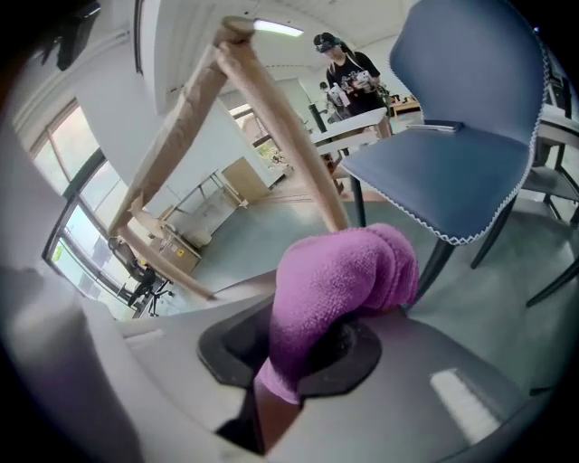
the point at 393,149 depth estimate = 26.1 cm
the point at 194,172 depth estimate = 198.7 cm
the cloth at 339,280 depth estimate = 5.8 cm
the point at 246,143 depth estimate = 254.0 cm
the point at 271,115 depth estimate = 8.2 cm
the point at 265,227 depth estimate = 130.0 cm
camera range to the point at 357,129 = 54.3 cm
